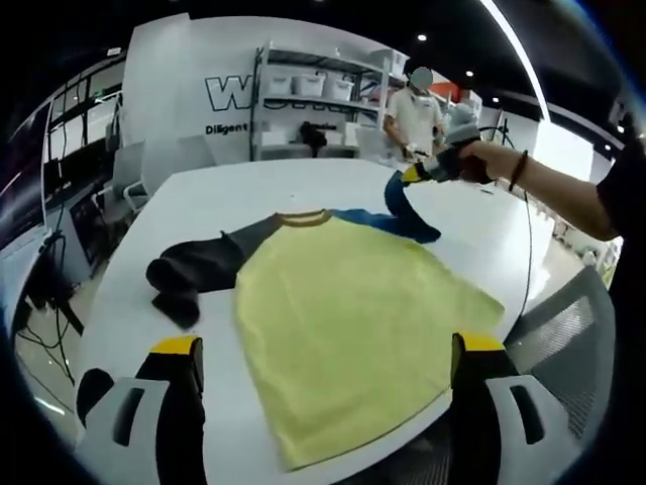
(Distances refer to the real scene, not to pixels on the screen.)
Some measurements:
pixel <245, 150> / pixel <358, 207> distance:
236.3 centimeters
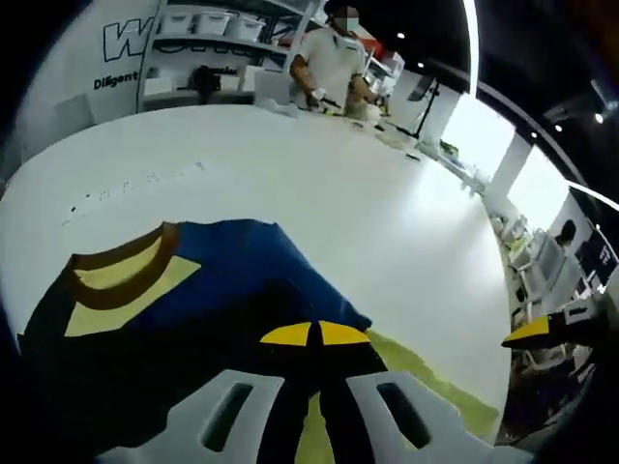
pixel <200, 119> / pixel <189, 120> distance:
3.9 centimeters
